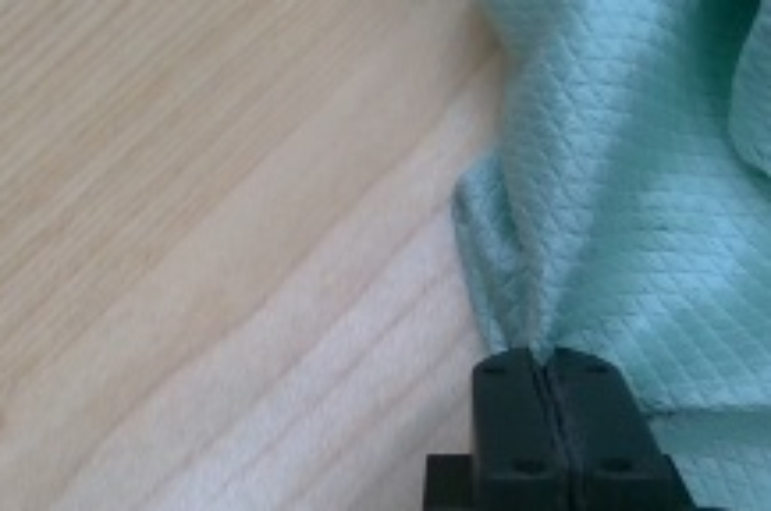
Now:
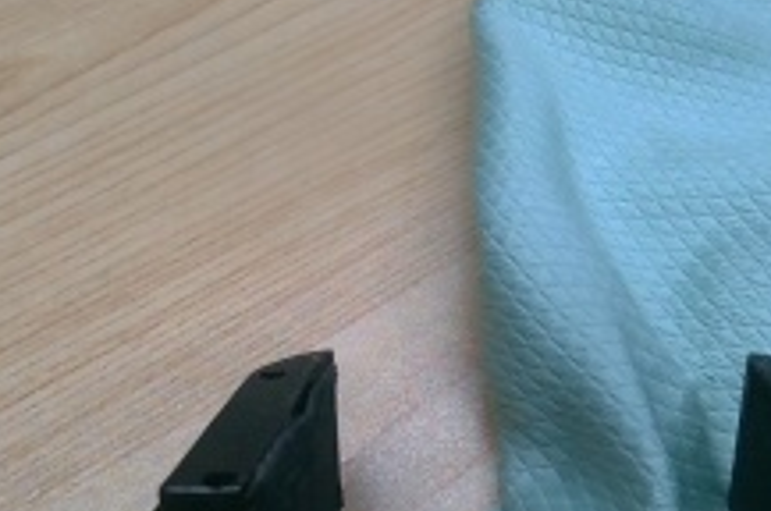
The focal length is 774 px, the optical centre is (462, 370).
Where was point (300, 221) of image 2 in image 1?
[178, 91]
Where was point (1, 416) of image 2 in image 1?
out of view
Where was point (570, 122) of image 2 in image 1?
out of view
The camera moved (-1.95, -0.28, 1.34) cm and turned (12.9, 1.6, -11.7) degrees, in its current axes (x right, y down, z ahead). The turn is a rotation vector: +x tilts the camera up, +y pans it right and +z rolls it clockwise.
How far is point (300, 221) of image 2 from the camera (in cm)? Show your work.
Same point in image 1: (178, 91)
Lens distortion: small
With the camera's turn undone = (178, 91) rotated by (-12.9, -1.6, 11.7) degrees = (214, 223)
Disparity in x = 214 - 300 = -86 px
Pixels from centre = 214 - 462 = -248 px
Depth = (focal length * move right - pixels from centre * move ahead) / disparity = (774 * (-1.95) - (-248) * 1.34) / (-86) = (-1509.3 - (-332.32)) / (-86) = -1176.98 / (-86) = 13.7 cm
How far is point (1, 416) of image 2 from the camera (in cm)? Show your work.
Same point in image 1: out of view, so can't triangulate
Depth ≈ 11.4 cm
